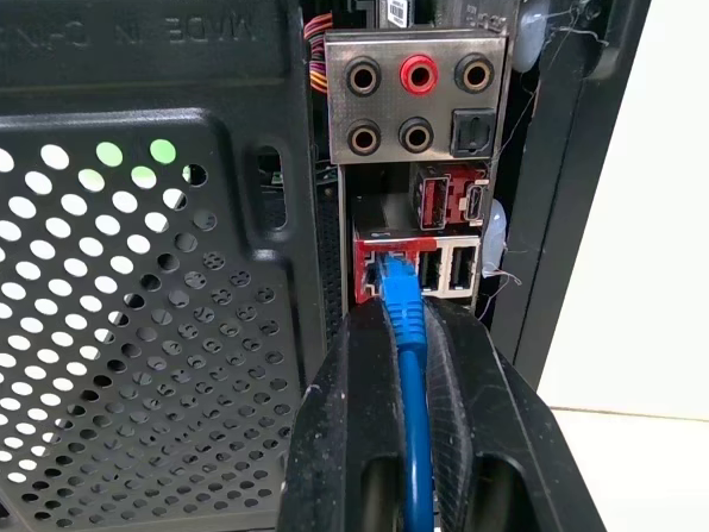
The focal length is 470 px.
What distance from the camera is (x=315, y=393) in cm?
7.0

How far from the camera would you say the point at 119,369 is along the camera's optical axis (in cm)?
12.9

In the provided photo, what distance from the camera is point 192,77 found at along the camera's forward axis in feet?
0.301

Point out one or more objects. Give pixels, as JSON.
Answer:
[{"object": "blue ethernet cable", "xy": [406, 342]}, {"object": "port", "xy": [371, 274]}]

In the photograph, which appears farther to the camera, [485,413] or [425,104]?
[425,104]

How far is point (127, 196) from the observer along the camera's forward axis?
10.2cm

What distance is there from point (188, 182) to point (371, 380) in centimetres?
6.2

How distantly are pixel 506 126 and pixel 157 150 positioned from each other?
0.077 meters

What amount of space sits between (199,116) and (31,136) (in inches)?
1.32

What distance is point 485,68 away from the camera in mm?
97

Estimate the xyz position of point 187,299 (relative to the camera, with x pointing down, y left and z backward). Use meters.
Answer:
(0.008, 0.042, -0.118)

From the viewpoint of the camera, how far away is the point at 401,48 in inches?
3.79

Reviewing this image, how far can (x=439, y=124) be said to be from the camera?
0.105 m

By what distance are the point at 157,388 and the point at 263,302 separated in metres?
0.043

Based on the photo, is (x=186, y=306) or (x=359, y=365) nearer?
(x=359, y=365)

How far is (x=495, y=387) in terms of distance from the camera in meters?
0.066

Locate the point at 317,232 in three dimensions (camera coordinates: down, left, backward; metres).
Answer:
(-0.008, 0.009, -0.113)

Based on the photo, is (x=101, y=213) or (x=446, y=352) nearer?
(x=446, y=352)
